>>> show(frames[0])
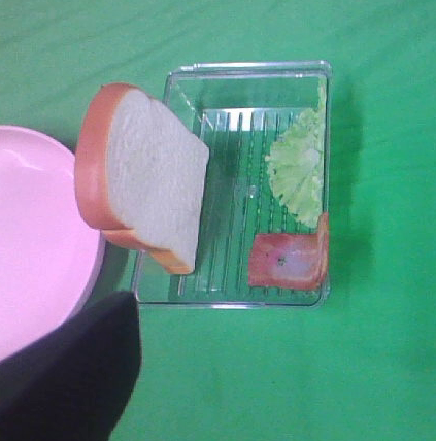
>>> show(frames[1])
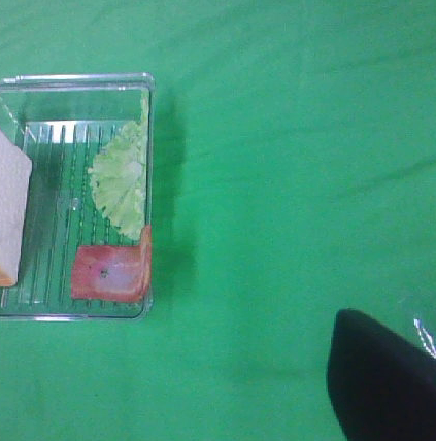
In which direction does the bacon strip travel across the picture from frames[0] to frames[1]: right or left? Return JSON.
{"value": "left"}
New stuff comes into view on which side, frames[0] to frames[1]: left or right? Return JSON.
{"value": "right"}
